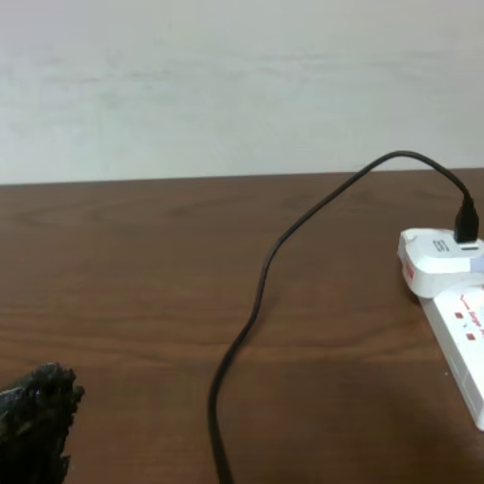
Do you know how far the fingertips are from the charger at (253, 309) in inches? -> The charger at (253, 309) is 10.8 inches away.
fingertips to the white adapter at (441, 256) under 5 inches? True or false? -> false
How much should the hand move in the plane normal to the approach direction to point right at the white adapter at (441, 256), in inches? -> It's 4.8 inches right and 3.0 inches down.
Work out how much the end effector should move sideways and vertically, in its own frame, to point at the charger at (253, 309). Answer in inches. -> The gripper should go 0.8 inches left and 5.3 inches down.
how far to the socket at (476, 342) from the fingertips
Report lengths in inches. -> The socket at (476, 342) is 9.6 inches away.
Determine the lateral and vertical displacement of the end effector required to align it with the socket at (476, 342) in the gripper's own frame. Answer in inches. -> To line the gripper up with the socket at (476, 342) in its own frame, it should move 5.3 inches right and 4.5 inches down.
